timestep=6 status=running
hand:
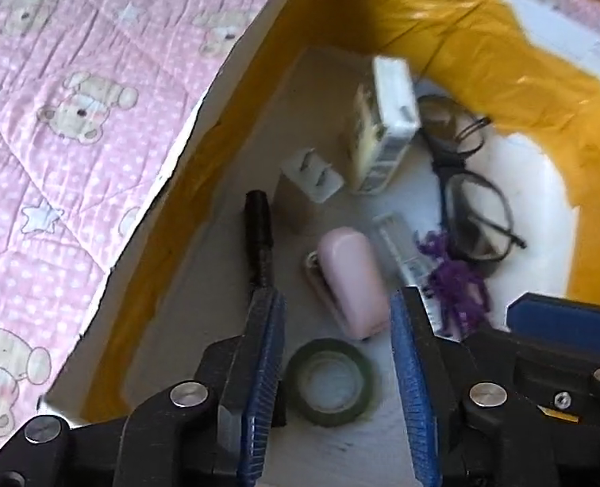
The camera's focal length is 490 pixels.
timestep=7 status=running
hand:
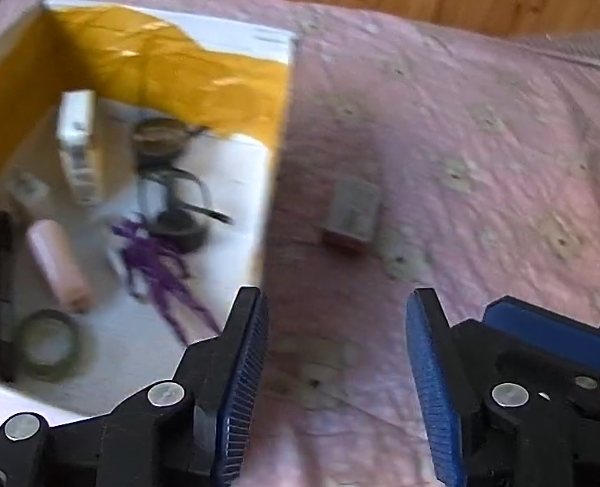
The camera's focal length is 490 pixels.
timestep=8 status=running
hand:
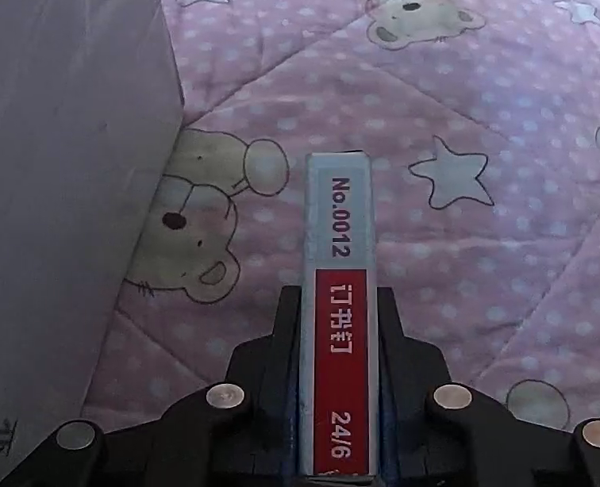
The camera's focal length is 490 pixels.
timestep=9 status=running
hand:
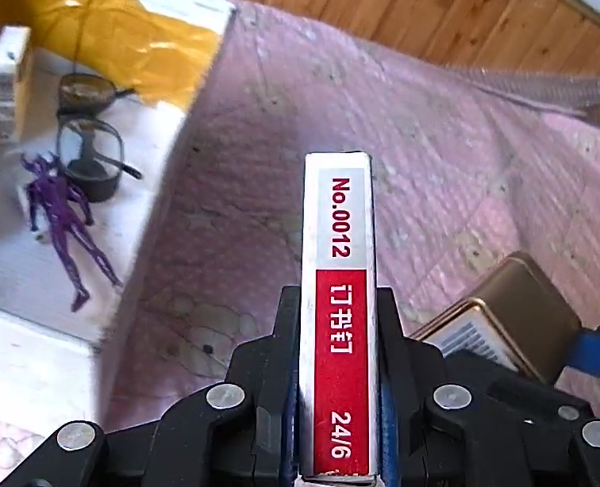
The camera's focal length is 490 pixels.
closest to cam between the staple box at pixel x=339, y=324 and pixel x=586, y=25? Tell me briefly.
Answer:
It looks like the staple box at pixel x=339, y=324 is nearer.
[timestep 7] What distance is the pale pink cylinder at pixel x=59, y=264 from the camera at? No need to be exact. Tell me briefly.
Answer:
I'd estimate 29 centimeters.
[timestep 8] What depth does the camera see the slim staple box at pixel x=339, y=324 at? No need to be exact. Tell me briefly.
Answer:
9 centimeters.
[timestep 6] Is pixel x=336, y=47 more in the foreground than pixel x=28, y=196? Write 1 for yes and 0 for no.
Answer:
0
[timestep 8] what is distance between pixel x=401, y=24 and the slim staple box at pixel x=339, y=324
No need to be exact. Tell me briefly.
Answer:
Roughly 14 centimeters in a straight line.
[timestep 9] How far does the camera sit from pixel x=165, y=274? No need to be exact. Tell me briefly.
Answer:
32 centimeters or so.
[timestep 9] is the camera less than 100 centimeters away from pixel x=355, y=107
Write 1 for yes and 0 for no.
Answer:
1
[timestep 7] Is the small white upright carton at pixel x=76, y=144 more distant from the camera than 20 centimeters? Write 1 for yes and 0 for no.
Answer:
1
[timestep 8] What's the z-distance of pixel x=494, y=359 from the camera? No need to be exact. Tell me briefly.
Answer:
Pixel x=494, y=359 sits about 13 centimeters away.
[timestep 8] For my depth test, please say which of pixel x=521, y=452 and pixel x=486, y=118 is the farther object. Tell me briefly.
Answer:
Pixel x=486, y=118 is further.
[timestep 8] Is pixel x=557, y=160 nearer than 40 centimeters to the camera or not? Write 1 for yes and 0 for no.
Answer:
1
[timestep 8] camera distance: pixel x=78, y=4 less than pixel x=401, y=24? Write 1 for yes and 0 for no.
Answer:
1
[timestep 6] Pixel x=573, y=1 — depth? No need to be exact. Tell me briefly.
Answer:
The depth is 50 centimeters.
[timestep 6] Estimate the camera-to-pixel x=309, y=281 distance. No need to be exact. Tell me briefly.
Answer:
Pixel x=309, y=281 sits about 28 centimeters away.
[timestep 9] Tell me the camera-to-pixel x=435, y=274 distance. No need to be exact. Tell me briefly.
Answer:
I'd say 42 centimeters.
